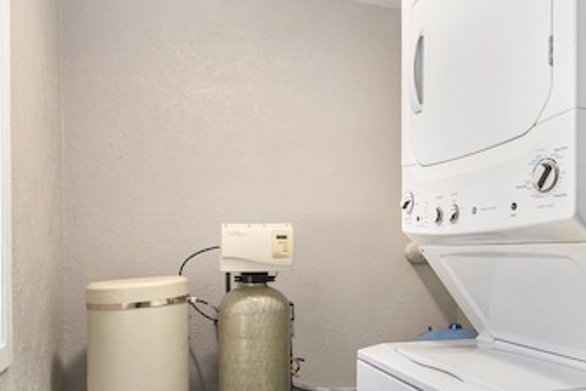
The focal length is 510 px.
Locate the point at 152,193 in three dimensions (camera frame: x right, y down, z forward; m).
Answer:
(-0.60, 0.00, 2.30)

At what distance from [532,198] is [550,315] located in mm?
357

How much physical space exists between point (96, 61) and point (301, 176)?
0.99 metres

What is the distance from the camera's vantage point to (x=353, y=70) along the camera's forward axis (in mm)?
2591

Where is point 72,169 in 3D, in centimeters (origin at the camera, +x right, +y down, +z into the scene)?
(-90, -10, 224)

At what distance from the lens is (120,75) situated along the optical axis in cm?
231

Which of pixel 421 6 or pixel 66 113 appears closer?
pixel 421 6

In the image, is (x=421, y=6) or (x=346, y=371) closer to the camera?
(x=421, y=6)

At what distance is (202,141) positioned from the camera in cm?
237

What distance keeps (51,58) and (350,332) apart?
171 centimetres

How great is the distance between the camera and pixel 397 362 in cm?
126

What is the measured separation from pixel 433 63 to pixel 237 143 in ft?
3.91

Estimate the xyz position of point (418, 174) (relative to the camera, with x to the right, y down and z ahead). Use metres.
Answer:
(0.36, -0.06, 1.45)

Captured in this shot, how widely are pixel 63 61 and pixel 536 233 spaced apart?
2.00 meters

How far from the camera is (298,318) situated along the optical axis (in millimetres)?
2391

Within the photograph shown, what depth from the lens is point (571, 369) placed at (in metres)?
1.09

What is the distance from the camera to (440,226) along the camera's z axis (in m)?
1.30

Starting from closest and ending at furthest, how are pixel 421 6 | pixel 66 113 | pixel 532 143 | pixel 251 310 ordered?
pixel 532 143
pixel 421 6
pixel 251 310
pixel 66 113

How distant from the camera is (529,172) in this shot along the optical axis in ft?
3.31

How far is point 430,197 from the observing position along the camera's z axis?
1371 mm

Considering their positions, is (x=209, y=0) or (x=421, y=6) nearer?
(x=421, y=6)

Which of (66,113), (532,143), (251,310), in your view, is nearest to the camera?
(532,143)

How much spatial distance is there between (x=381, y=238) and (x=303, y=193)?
46 centimetres
